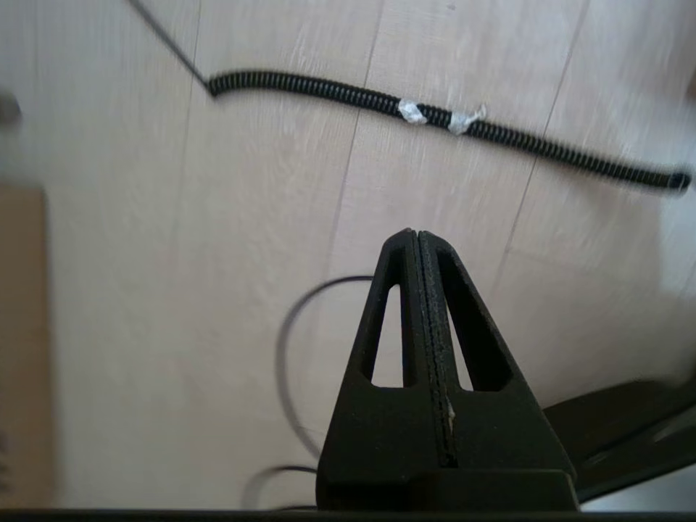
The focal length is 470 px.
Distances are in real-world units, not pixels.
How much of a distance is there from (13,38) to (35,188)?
7.18 inches

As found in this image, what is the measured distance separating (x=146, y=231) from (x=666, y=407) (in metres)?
0.61

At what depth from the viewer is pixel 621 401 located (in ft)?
1.56

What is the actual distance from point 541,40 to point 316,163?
27.6cm

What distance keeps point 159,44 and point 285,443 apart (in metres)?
0.55

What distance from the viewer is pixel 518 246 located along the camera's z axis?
543mm

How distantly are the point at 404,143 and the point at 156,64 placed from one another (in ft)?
1.00

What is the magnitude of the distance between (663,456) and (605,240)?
0.26m

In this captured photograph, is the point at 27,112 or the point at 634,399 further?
the point at 27,112

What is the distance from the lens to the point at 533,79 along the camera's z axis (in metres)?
0.49

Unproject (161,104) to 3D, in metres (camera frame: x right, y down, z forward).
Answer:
(-0.223, -0.188, 0.583)

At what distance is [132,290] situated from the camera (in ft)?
2.21

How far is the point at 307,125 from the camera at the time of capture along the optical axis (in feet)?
1.82

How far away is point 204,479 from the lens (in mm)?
754

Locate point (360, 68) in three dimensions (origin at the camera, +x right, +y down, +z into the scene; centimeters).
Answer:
(1.4, -21.2, 52.6)

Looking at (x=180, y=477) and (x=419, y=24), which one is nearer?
(x=419, y=24)

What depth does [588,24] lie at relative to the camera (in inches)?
18.43

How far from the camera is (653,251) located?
0.51 meters

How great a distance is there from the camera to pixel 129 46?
0.57m

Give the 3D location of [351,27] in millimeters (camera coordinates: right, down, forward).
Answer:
(4, -252, 517)

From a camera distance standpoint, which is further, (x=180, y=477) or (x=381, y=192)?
(x=180, y=477)
